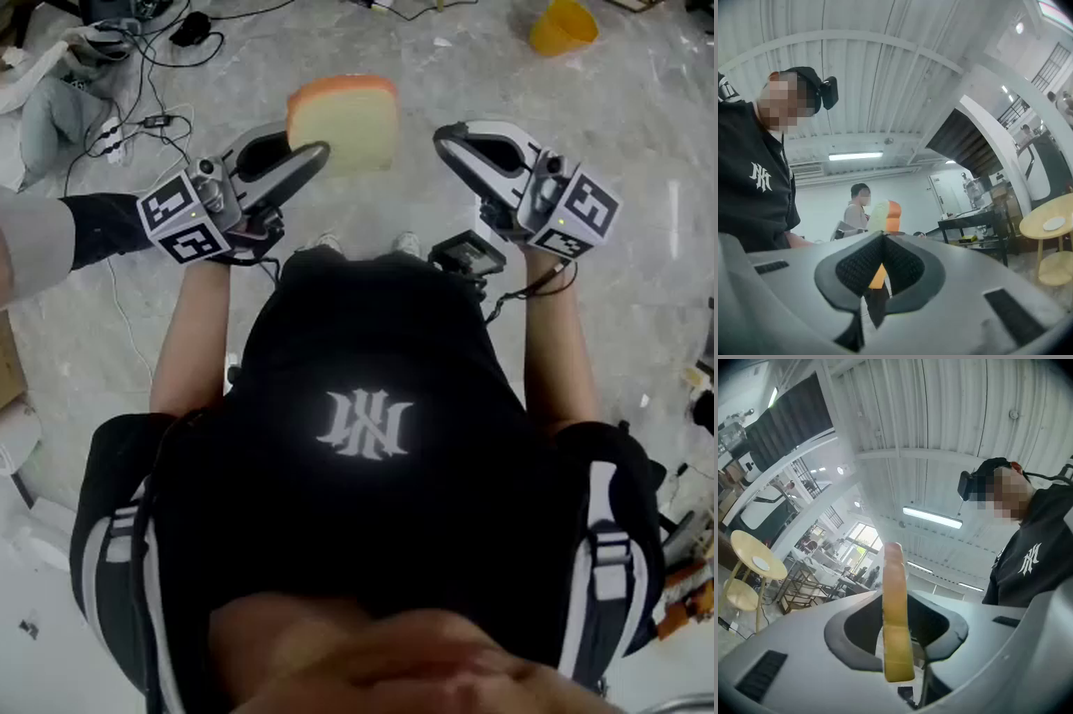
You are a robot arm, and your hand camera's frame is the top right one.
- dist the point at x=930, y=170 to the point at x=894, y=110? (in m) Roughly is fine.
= 3.2
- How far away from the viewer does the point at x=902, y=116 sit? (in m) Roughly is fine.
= 2.0
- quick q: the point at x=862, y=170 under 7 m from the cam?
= Yes.
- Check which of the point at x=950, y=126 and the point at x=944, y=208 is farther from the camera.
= point at x=944, y=208
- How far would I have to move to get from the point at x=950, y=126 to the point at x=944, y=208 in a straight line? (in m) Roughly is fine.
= 2.8
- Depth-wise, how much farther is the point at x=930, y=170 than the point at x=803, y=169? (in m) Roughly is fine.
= 2.2
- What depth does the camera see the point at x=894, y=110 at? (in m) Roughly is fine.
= 1.7
